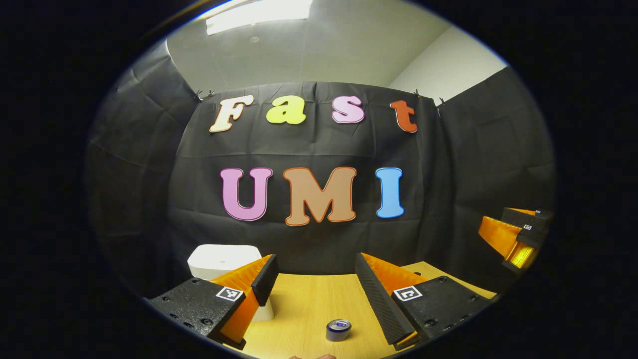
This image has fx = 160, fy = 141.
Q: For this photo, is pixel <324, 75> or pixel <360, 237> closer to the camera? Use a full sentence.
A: Comparing pixel <324, 75> with pixel <360, 237>, the nearer to the camera is pixel <360, 237>.
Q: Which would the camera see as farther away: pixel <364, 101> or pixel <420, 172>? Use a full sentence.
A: Seen from the camera, of pixel <364, 101> and pixel <420, 172> the further one is pixel <364, 101>.
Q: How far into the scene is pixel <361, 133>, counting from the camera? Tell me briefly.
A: The distance between the lens and pixel <361, 133> is 74.8 cm.
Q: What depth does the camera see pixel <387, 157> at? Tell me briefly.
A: Looking through the camera, pixel <387, 157> is about 72.3 cm away.
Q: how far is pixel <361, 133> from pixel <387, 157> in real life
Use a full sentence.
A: A string stretched from pixel <387, 157> to pixel <361, 133> would measure 19.3 cm.
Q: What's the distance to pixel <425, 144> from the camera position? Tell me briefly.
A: From the lens, pixel <425, 144> is about 69.2 cm away.
